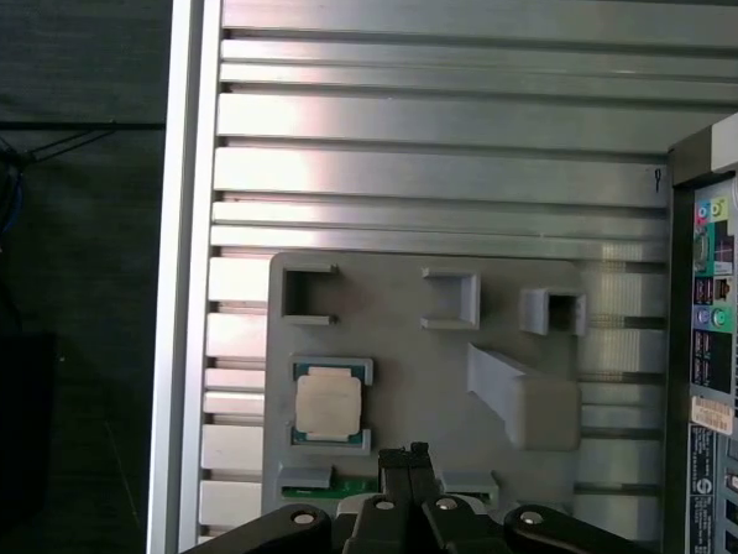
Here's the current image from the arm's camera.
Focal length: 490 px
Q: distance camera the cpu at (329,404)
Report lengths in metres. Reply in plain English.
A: Somewhere near 0.327 m.
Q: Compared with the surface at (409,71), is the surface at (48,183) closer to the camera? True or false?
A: false
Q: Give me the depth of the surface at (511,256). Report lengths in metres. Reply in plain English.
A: About 0.350 m.
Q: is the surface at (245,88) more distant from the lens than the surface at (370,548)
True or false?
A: true
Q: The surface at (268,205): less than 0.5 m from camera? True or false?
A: true
